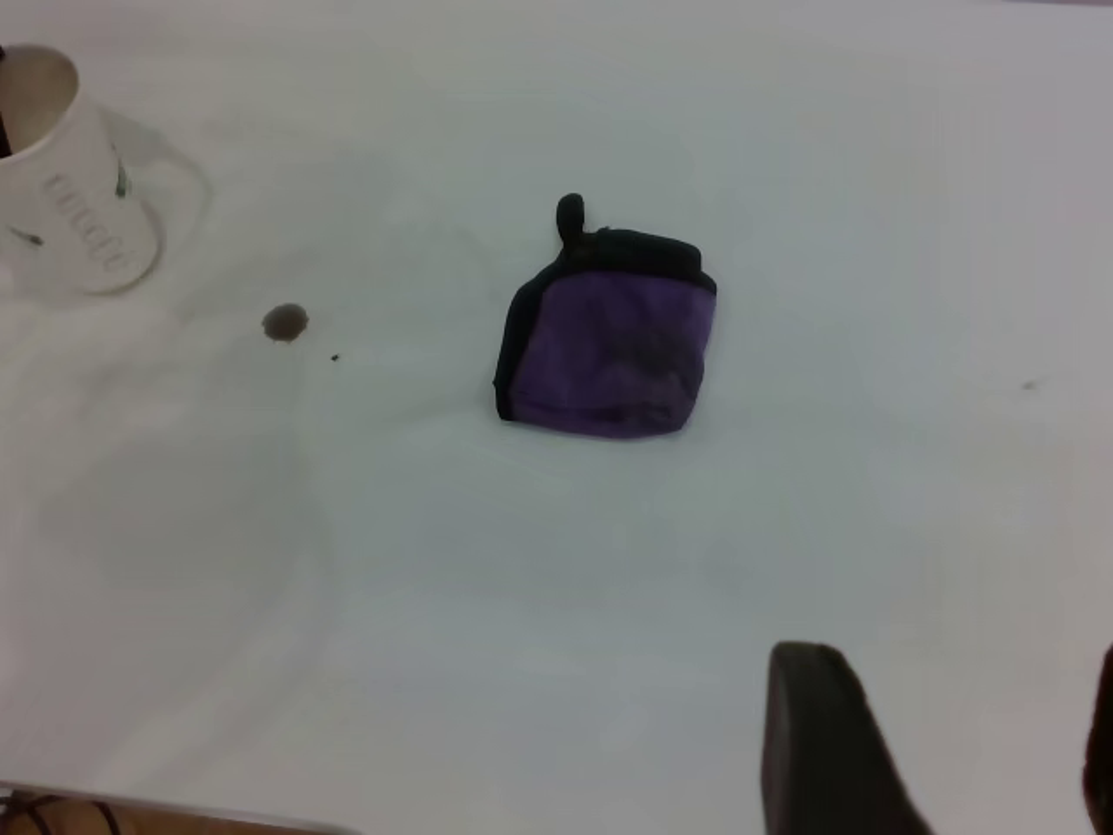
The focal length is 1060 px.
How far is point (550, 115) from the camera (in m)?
0.665
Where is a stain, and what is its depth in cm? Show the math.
Pixel: (287, 320)
Opposite edges: (269, 337), (300, 307)
Size in pixels = sqrt((300 - 269)^2 + (337 - 307)^2) = 43 px
True size ≈ 2.5 cm
Distance = focal length * true size / size in pixels = 1060 * 2.5 / 43 = 61.6 cm
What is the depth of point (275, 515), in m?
0.529
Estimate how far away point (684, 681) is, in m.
0.472
